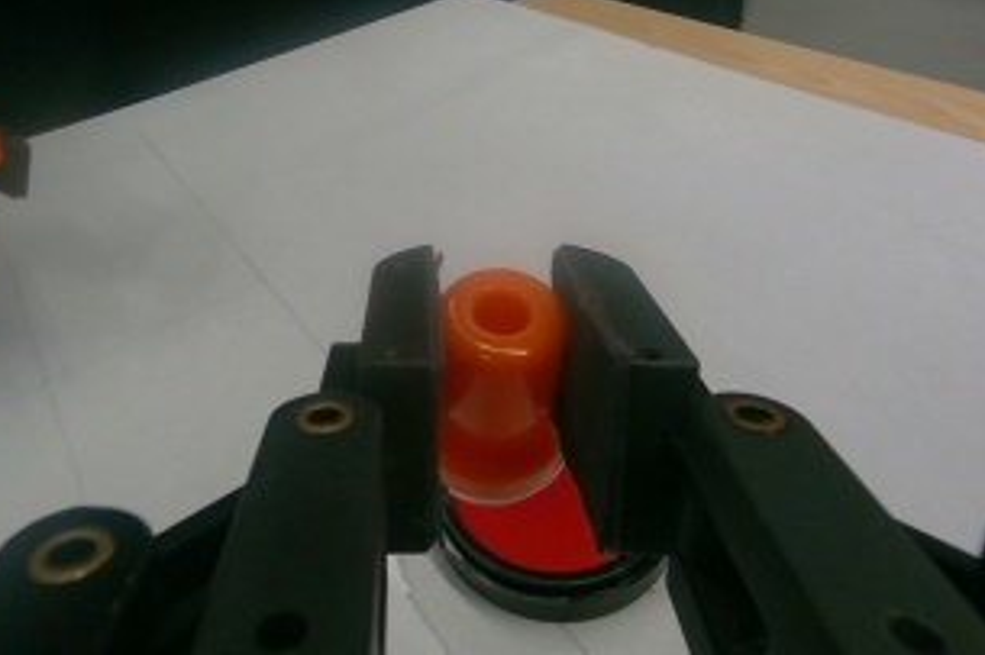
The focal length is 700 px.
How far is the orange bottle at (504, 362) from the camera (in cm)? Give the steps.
Actual size ≈ 3.2 cm
Edge pixels: (501, 502), (506, 270)
Apparent size = √((506 - 501)² + (502 - 270)²) = 232 px
Distance = focal length · actual size / apparent size = 700 · 3.2 / 232 = 9.7 cm
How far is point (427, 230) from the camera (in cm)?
31.7
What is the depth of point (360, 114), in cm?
42.1
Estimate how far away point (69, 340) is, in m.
0.29
